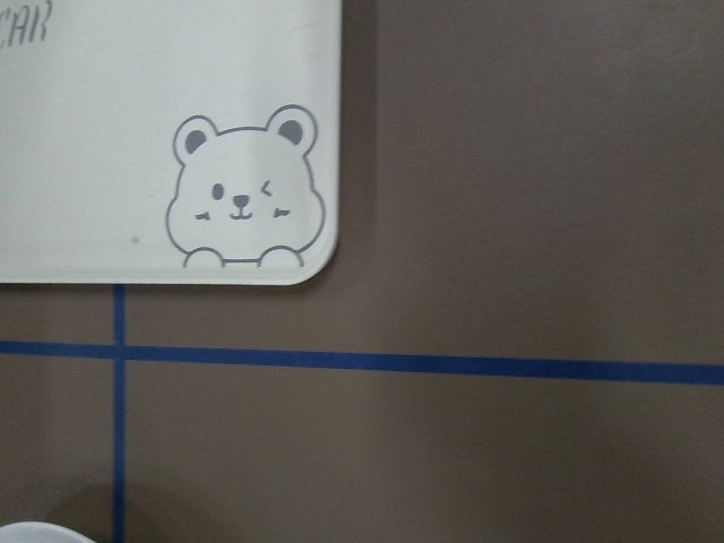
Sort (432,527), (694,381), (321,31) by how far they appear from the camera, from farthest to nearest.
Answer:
(321,31) → (432,527) → (694,381)

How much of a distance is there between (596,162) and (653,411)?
137 millimetres

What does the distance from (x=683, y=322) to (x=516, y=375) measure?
0.091m

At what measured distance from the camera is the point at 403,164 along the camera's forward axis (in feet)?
1.032

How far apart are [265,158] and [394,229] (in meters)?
0.095

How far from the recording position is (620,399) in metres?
0.281

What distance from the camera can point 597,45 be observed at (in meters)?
0.291

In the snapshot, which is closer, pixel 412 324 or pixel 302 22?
pixel 412 324

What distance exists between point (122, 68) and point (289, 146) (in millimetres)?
140

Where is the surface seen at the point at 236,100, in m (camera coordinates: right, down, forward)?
(-0.082, -0.111, 0.340)

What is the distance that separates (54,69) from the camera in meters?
0.379

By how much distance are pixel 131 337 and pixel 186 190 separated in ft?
0.351

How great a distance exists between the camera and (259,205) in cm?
33.3

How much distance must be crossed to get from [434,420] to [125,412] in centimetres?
21.0

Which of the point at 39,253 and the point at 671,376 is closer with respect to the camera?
the point at 671,376

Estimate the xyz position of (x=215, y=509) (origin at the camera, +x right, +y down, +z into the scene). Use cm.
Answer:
(-9.5, 15.4, 33.6)

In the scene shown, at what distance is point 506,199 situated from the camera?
29.9cm

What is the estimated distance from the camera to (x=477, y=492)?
0.296 m

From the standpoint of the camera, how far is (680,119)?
279mm

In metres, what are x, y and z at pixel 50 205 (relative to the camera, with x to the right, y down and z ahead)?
(-0.224, -0.046, 0.374)

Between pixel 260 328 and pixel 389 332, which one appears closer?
pixel 389 332

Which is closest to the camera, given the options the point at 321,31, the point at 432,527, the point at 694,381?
the point at 694,381

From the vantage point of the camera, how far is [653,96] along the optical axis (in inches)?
11.14
